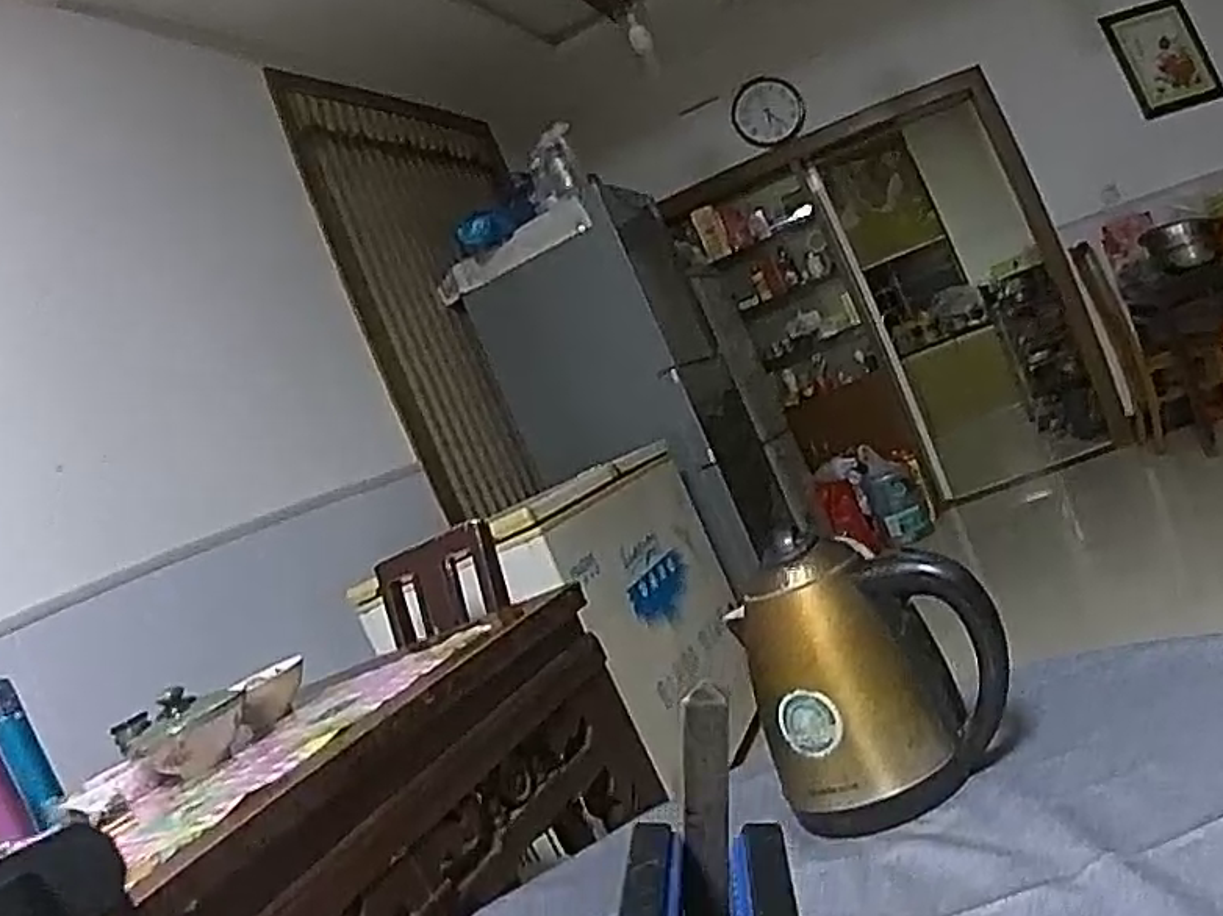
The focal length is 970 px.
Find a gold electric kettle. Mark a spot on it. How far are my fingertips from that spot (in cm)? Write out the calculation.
Where the fingertips would meet: at (700, 865), depth ≈ 12.9 cm
Gold electric kettle: at (873, 735), depth ≈ 70.3 cm
Ahead = object depth − fingertip depth = 70.3 − 12.9 = 57.4 cm
Right of the fingertips ≈ 13.3 cm
Down from the fingertips ≈ 6.4 cm
Total distance = √(ahead² + right² + down²) = √(57.4² + 13.3² + 6.4²) = 59.3 cm
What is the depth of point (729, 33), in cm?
437.7
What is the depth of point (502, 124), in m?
4.212
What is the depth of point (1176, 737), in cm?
63.9
